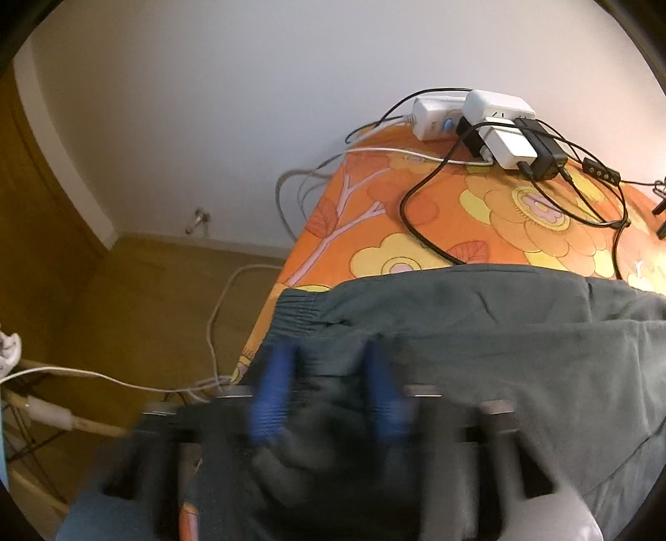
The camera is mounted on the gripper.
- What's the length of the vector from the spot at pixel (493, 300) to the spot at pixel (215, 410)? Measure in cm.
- 13.2 centimeters.
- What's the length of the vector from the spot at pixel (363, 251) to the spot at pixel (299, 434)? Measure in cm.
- 11.5 centimeters.
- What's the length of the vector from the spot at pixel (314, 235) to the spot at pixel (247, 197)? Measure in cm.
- 37.6 centimeters.
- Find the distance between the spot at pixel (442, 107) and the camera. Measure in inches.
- 8.0 inches.
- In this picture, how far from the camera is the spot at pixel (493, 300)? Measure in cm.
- 11.3 centimeters.
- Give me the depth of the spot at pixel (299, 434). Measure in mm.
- 87 millimeters.
